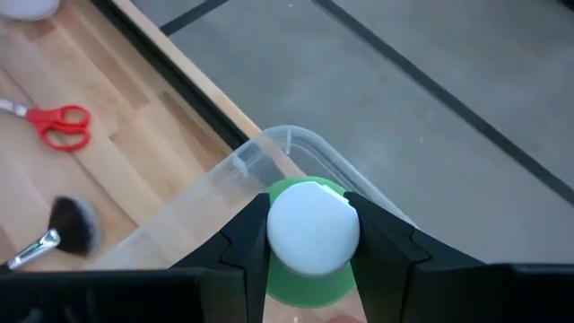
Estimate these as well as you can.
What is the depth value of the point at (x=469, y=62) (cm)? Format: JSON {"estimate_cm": 156}
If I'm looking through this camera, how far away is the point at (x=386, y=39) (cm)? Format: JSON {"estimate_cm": 157}
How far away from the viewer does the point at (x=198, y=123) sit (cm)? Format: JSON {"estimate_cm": 36}
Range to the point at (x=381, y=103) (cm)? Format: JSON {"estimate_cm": 141}
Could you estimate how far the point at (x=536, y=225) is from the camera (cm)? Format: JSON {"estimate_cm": 124}
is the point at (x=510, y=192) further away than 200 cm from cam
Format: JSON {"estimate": false}
